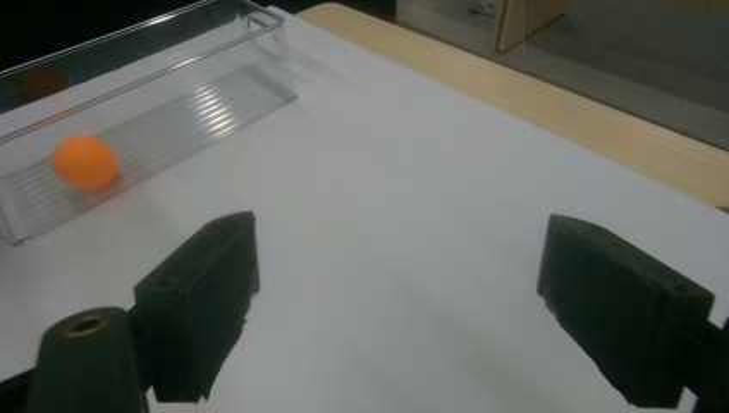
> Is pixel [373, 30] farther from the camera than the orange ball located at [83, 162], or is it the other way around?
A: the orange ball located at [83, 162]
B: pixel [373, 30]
B
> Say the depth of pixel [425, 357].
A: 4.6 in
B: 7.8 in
B
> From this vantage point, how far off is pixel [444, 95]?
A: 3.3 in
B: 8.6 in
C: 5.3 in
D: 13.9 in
D
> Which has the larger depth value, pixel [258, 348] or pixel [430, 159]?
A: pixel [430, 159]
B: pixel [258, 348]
A
